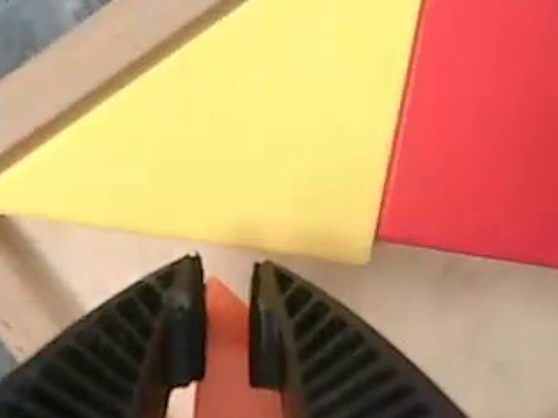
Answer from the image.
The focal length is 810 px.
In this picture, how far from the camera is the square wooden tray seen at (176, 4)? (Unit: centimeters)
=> Close to 12.9 cm.
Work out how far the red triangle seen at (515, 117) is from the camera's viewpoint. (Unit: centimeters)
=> I'd say 14.3 cm.
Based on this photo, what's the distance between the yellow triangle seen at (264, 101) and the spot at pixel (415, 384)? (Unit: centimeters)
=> It's about 5.7 cm.
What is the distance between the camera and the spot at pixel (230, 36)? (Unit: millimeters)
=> Close to 132 mm.
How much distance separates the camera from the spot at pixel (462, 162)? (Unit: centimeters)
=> Looks like 14.3 cm.
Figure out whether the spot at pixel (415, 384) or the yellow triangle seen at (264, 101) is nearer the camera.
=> The spot at pixel (415, 384), I think.
